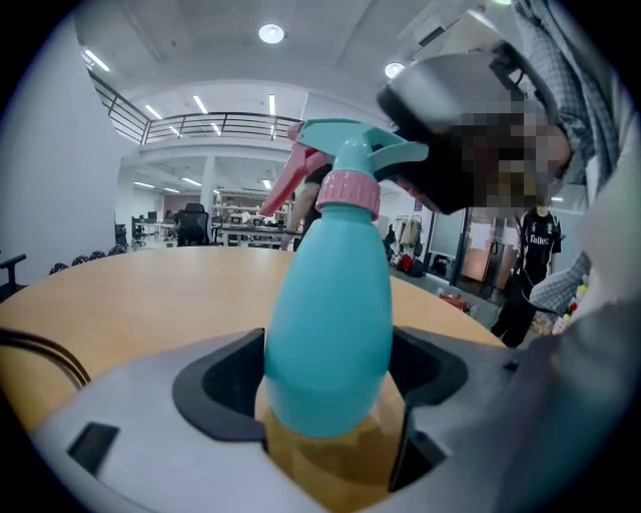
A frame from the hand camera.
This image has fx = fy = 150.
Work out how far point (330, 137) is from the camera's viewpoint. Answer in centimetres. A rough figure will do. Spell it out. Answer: Nine centimetres
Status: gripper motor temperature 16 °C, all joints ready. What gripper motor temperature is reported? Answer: 16 °C
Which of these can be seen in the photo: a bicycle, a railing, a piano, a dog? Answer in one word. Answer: Railing
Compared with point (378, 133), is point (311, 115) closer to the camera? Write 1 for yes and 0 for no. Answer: 0
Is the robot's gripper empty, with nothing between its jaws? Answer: No, there is a spray bottle between the jaws.
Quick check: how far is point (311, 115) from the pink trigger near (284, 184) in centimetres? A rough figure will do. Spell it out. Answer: Three hundred sixty-two centimetres
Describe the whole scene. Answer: A teal spray bottle with pink parts stands between dark gripper jaws at a round wooden table. A person wearing a headset leans in from the right, and someone in a black shirt stands farther back. Behind them is a bright, white room with office chairs, desks and an upper level with a railing.
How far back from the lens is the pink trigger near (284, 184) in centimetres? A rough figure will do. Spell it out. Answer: Ten centimetres
